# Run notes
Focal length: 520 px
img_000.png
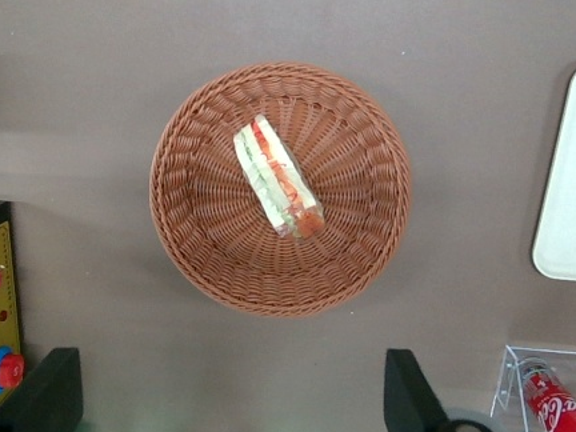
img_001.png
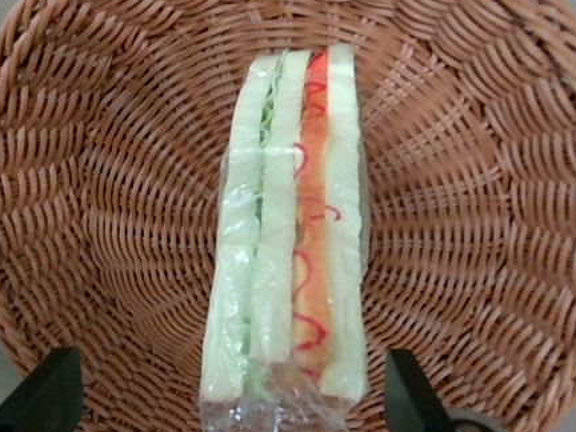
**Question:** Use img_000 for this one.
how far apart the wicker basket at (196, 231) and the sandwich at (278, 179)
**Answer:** Around 6.0 inches, point to point.

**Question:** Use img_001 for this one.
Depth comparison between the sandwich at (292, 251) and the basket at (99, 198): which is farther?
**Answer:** the basket

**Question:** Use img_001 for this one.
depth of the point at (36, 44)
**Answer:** Roughly 8.2 inches from the viewpoint.

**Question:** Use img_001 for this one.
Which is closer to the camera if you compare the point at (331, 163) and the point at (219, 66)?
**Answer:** The point at (331, 163) sits closer.

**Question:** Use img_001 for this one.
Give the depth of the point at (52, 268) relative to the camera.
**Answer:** Roughly 10.6 inches from the viewpoint.

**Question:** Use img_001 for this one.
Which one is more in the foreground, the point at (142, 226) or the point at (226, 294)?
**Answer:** Pretty sure it's the point at (226, 294).

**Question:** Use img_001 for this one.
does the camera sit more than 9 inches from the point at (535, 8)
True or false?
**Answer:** false

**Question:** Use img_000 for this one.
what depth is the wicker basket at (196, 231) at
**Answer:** Somewhere near 24.8 inches.

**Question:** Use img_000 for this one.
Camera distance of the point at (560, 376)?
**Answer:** 27.2 inches from the camera.

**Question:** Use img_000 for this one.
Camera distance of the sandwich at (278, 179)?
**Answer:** I'd estimate 20.9 inches.

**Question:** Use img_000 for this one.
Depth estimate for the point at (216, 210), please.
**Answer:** Looks like 24.9 inches.

